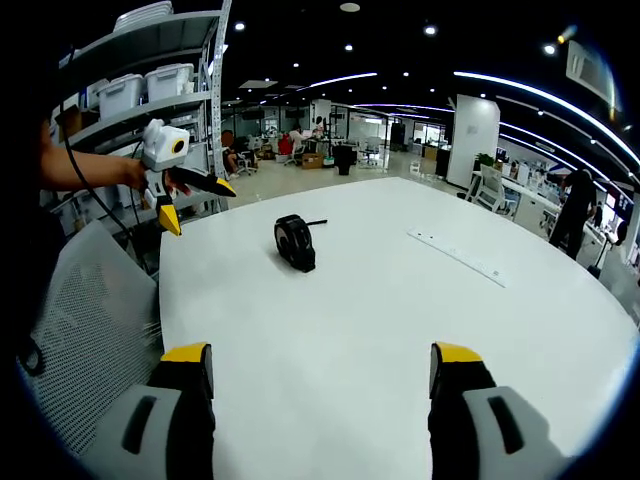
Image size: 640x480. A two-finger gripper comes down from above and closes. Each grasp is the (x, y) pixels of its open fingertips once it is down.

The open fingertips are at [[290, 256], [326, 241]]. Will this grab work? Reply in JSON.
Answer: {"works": false, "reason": "misses"}

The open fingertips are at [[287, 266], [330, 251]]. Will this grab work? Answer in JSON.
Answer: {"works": false, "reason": "misses"}

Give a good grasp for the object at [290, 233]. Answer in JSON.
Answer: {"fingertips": [[272, 242], [315, 229]]}

